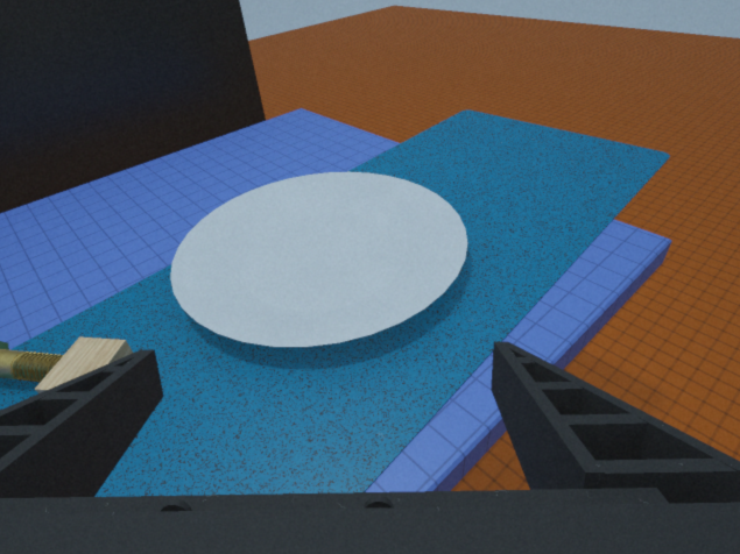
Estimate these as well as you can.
So how far away from us is the bolt at pixel column 23, row 363 in this picture?
About 11.9 inches from the camera.
So how far away from us is the plate at pixel column 318, row 258 in this picture?
About 15.9 inches from the camera.
So how far away from us is point column 136, row 44 in this picture?
About 26.5 inches from the camera.
So how far away from us is point column 136, row 89 in this picture?
About 27.5 inches from the camera.
So how far away from us is point column 634, row 199 in this picture?
About 71.0 inches from the camera.
So how far away from us is point column 64, row 106 in this picture?
About 25.5 inches from the camera.
Compute the depth of point column 716, row 258 in camera coordinates.
About 58.6 inches from the camera.
point column 683, row 269 further than 90 inches from cam
Answer yes or no.
no
